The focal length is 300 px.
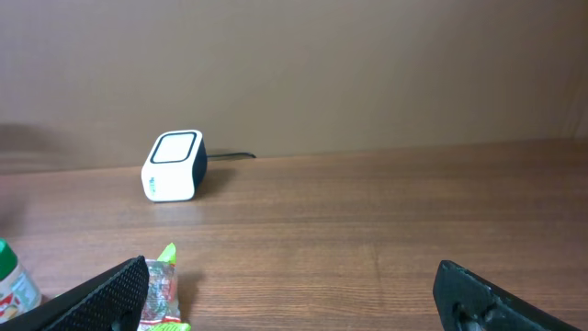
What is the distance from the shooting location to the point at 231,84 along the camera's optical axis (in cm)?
57.6

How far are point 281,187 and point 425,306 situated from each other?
294mm

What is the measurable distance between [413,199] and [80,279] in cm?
46.1

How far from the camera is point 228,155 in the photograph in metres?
0.649

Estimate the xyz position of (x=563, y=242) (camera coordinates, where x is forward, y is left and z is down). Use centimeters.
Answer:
(34.5, -31.8, 9.1)

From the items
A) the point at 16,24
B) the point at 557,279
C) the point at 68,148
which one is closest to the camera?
the point at 557,279

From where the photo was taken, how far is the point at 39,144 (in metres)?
0.666

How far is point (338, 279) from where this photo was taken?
0.325 metres

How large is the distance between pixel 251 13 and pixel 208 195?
32.5cm

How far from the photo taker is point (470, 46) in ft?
1.696

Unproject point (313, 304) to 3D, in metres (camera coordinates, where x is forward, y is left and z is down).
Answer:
(0.299, -0.023, 0.141)

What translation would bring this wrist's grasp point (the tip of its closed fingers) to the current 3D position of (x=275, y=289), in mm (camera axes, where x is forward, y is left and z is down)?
(227, 17, 100)

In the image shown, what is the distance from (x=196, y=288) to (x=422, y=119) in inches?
19.57

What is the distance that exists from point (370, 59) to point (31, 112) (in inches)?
27.91

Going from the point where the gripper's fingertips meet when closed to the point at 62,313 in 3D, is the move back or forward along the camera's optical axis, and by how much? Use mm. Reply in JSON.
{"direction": "back", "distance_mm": 34}

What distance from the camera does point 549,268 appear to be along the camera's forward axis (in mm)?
313

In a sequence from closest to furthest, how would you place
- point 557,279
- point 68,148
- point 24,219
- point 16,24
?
point 557,279 → point 24,219 → point 16,24 → point 68,148

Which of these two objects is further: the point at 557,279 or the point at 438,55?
the point at 438,55

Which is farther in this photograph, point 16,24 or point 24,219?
point 16,24

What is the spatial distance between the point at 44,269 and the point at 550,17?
847 mm

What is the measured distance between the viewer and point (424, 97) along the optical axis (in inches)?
22.21

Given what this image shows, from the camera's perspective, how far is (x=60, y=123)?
2.095ft

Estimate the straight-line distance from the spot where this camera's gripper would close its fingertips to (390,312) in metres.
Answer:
0.237

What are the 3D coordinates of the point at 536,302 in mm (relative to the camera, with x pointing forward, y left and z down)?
(280, -232, 130)

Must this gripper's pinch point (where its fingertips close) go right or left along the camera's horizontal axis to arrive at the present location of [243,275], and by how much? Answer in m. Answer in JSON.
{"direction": "left", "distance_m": 0.054}

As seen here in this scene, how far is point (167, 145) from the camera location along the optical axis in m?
0.538

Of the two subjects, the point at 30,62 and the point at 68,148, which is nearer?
the point at 30,62
